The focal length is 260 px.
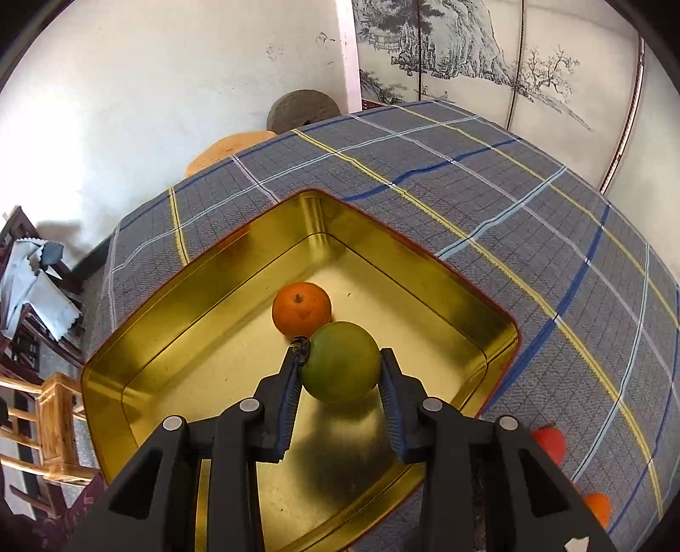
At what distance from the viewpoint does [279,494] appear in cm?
11.5

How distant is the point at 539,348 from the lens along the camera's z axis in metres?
0.146

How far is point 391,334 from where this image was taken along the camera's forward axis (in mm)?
167

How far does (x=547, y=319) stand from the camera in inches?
6.17

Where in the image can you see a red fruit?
(551, 442)

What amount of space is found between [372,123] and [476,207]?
0.247 meters

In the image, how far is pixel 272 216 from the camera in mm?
179

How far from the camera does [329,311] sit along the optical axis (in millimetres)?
161

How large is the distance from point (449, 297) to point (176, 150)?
1.590 meters

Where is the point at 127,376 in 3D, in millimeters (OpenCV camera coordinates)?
(-172, 72, 152)

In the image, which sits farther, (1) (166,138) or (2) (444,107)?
(1) (166,138)

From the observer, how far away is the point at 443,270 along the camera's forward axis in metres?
0.135

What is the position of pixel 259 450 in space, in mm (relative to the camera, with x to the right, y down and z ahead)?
(-23, 47, 64)

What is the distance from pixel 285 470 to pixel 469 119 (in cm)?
57.6

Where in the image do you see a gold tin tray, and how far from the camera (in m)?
(204,272), 0.166 m

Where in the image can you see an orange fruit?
(597, 508)

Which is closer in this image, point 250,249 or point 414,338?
point 414,338

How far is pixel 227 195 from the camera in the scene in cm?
28.2

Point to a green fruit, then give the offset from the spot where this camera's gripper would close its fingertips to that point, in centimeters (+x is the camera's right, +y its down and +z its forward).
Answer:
(341, 362), offset (0.0, -0.7, -2.8)

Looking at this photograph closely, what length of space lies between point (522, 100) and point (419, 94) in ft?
1.879

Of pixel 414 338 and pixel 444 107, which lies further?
pixel 444 107
